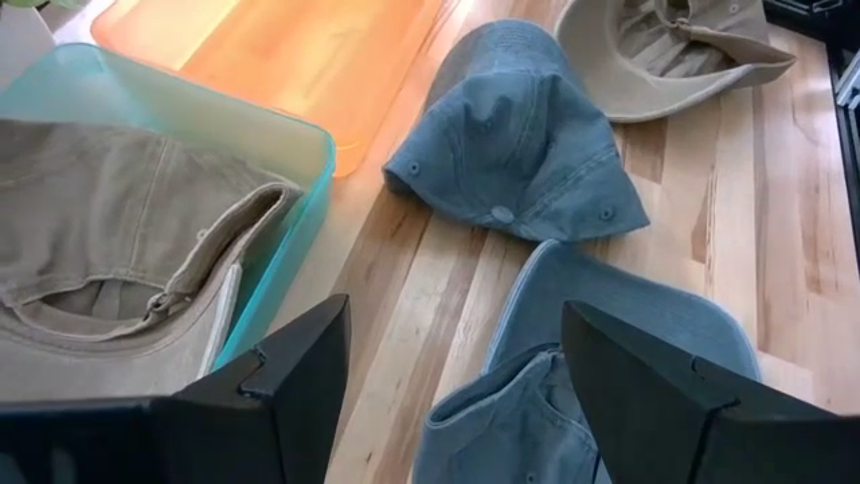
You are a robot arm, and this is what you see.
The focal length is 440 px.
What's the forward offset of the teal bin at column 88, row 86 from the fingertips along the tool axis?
About 20.7 centimeters, forward only.

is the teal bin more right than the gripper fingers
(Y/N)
N

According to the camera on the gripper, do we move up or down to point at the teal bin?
Up in the wrist-cam view.

